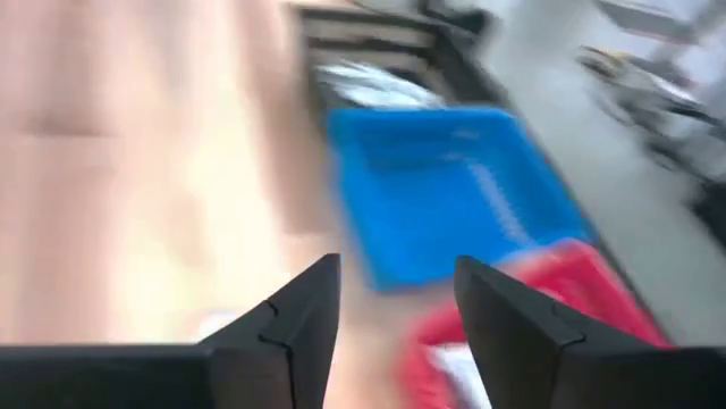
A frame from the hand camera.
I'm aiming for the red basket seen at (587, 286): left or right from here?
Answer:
right
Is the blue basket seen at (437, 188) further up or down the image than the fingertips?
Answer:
up
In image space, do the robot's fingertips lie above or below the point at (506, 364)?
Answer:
above
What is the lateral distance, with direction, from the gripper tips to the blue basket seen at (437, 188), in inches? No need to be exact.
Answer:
2 inches to the right
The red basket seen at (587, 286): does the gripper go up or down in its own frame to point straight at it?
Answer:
down
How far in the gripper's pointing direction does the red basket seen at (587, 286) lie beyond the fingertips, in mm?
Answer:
about 112 millimetres
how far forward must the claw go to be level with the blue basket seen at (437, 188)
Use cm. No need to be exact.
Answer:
about 19 centimetres
